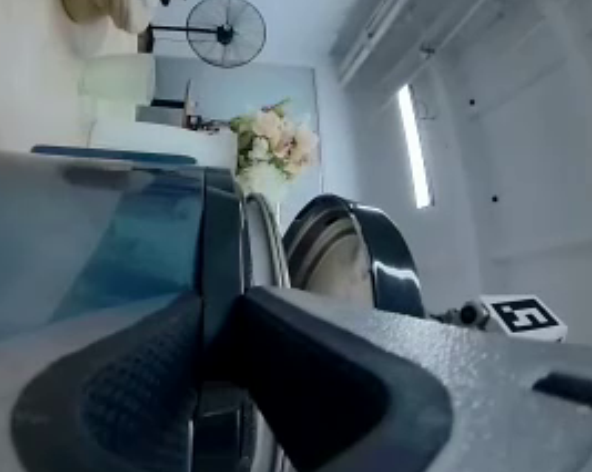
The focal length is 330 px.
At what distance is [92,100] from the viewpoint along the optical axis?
42.0cm

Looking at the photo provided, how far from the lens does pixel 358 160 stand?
4322 mm

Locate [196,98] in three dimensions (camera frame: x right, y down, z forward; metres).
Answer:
(-1.219, -1.683, 3.775)

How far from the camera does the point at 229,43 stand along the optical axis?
279.9 centimetres

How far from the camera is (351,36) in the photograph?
13.099 feet

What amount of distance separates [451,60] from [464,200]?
1699 mm

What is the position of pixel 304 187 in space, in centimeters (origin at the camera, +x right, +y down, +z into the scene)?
(11.5, -57.7, 407.5)

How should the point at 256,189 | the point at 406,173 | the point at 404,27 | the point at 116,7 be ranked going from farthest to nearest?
the point at 406,173
the point at 404,27
the point at 256,189
the point at 116,7

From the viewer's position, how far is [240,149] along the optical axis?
0.50 m

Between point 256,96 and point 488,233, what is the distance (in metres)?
3.09

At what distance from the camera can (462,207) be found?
3.35m

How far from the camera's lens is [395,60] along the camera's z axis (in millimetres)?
4170

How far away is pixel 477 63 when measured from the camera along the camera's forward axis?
10.834ft

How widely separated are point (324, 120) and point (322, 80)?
0.62m

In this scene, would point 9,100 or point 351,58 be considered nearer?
point 9,100

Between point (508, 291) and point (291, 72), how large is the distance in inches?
142.79

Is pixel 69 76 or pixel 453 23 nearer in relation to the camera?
pixel 69 76
